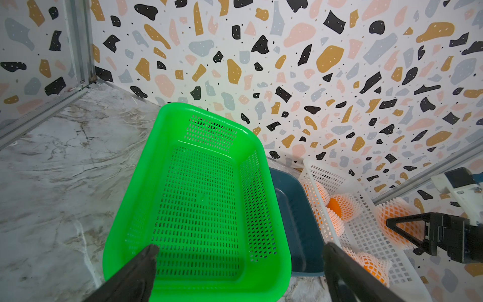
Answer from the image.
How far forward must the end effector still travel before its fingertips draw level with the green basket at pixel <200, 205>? 0.220m ahead.
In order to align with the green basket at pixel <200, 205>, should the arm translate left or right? Left.
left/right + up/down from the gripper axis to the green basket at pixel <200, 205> You'd move 0.083m left and 0.166m down.
